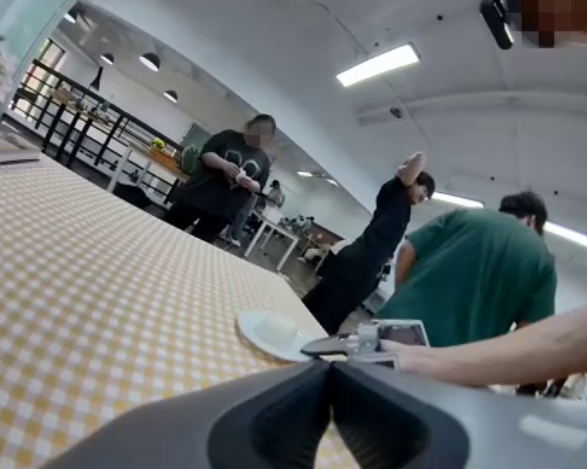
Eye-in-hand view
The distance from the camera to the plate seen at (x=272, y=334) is 35.0 centimeters.
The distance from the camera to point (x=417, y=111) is 273.6 centimeters.
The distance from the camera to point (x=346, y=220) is 532.7 centimeters.
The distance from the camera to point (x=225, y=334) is 30.4 centimeters.
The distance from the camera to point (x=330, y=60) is 291.4 centimeters.
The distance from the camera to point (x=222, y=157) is 156.0 centimeters.
